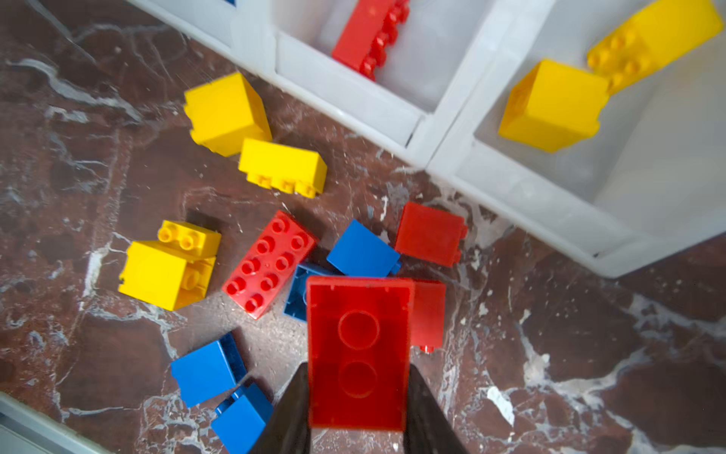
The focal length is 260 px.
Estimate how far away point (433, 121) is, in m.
0.132
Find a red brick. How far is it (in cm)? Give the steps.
Position in the image: (359, 334)
Opposite edges: (355, 428), (361, 278)
Apparent span = √((361 − 355)² + (428 − 278)²) = 150 px
Actual span ≈ 4.6 cm
Depth = focal length × actual span ÷ apparent span = 260 × 4.6 ÷ 150 = 8.0 cm
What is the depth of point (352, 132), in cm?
18.7
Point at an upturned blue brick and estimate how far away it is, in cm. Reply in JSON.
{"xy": [296, 292], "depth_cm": 17.0}
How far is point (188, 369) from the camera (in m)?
0.175
